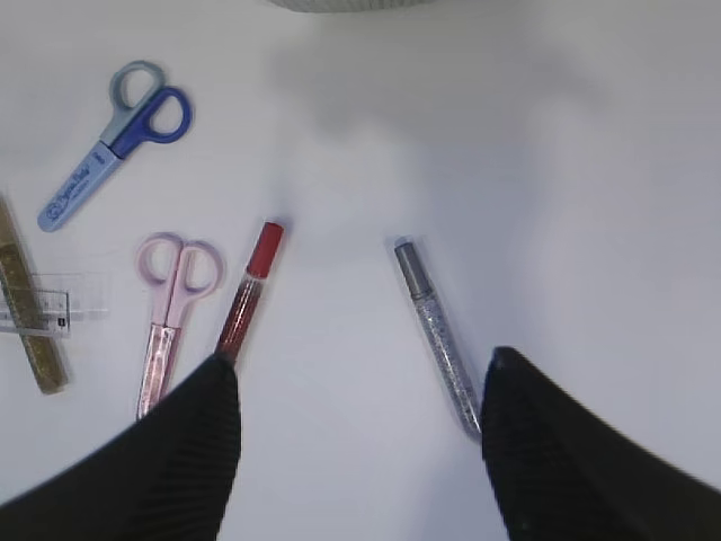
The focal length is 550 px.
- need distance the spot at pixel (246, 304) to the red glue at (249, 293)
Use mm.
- Roughly 7 mm.
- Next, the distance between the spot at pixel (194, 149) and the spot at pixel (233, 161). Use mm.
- Roughly 26 mm.
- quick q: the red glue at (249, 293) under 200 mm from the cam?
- No.
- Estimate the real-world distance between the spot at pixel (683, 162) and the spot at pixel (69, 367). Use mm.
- Roughly 394 mm.
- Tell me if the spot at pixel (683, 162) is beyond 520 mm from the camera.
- No.
